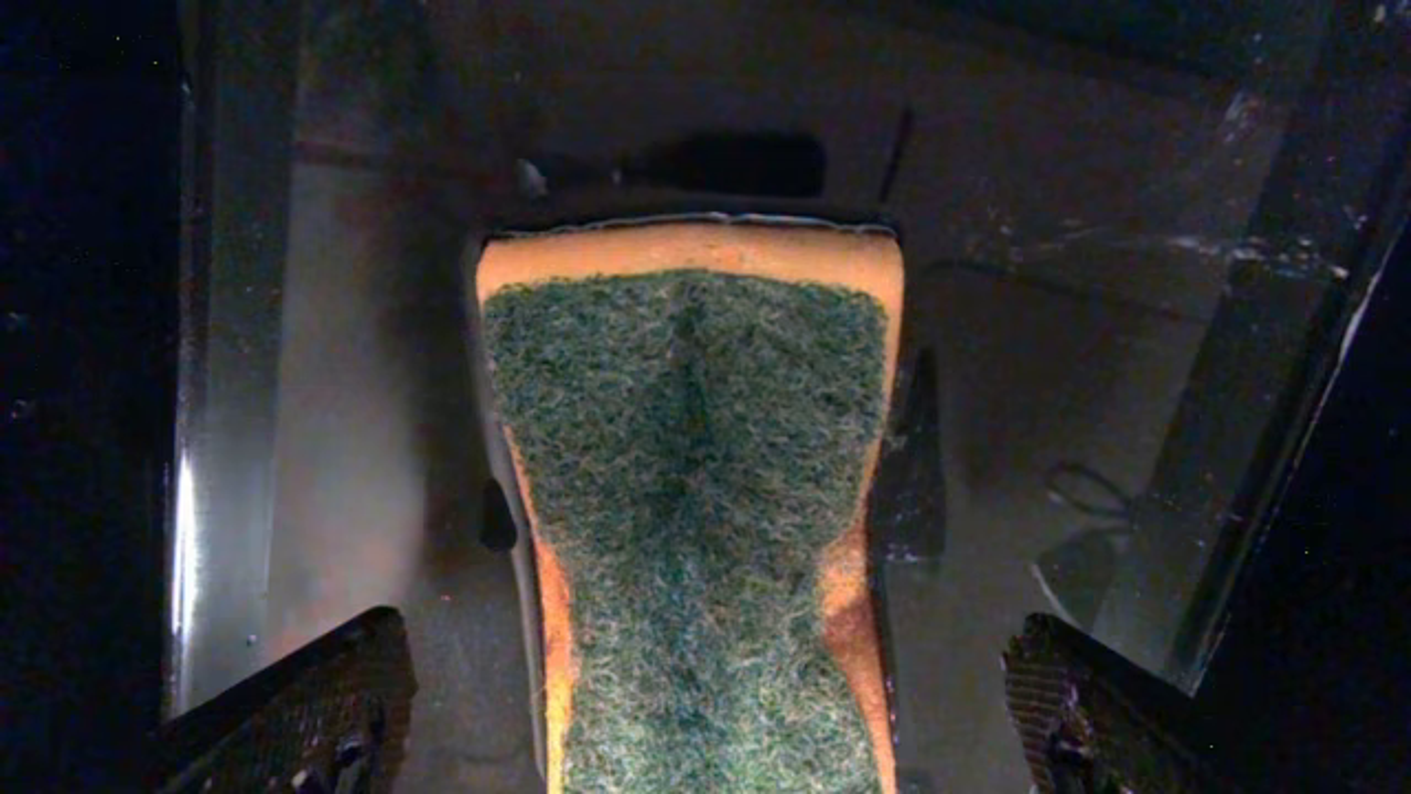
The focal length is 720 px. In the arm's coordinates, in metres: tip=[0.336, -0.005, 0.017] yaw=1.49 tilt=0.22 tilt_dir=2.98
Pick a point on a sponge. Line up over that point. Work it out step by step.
Sponge: pixel (688, 530)
Going straight down, the gripper lands at: (704, 652)
Gap right in the image ≈ -0.002 m
Gap up in the image ≈ 0.018 m
Image right, in the arm's axes = (cos(yaw), sin(yaw)) = (cos(1.49), sin(1.49)) = (0.081, 0.997)
Image up, in the arm's axes = (-sin(yaw), cos(yaw)) = (-0.997, 0.081)
Move = gap right × image right + gap up × image up = -0.002 × (0.081, 0.997) + 0.018 × (-0.997, 0.081) = (-0.018, -0.001) m
Goal = tip + move = (0.336, -0.005) + (-0.018, -0.001) = (0.318, -0.006) m
Distance to move = √((-0.018)² + (-0.001)²) = 0.018 m
Lined up before moving (within 0.02 m)? 0.018 < 0.02, so yes
